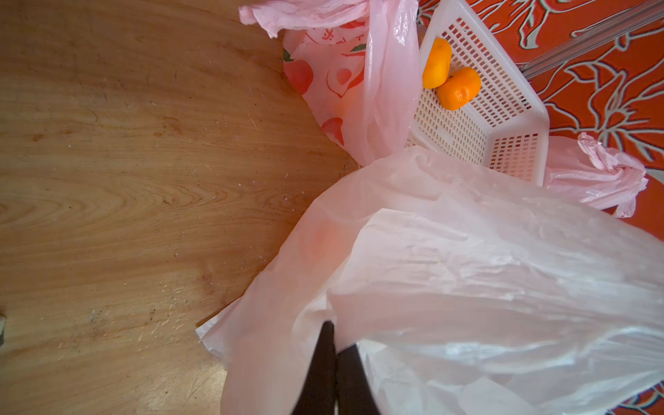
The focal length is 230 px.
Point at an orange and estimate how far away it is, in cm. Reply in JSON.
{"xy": [462, 87], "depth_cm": 43.2}
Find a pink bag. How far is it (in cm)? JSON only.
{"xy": [600, 177], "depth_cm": 42.5}
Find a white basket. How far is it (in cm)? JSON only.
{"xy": [494, 133], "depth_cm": 55.7}
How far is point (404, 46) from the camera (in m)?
0.23
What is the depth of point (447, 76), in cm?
44.1
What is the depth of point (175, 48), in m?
0.28
